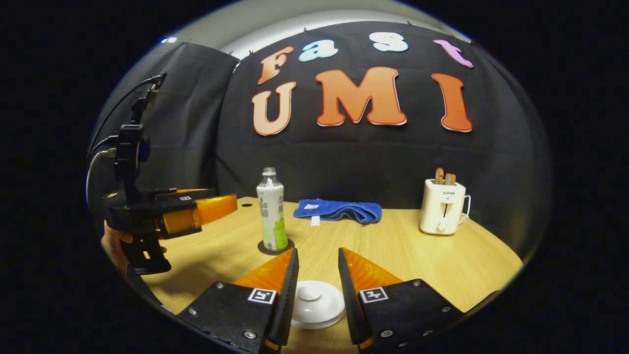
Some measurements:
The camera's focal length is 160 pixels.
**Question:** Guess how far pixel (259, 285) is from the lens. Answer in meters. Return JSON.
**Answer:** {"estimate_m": 0.078}

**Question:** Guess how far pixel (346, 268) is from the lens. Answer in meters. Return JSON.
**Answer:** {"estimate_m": 0.103}

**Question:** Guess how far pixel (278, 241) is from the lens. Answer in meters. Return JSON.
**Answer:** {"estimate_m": 0.335}

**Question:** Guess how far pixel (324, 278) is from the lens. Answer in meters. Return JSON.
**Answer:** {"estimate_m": 0.240}

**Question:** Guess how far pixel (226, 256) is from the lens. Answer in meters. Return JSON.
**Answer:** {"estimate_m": 0.289}

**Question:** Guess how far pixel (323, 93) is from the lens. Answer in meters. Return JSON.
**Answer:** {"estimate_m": 0.571}

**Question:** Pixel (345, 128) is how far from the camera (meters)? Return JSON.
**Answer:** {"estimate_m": 0.576}

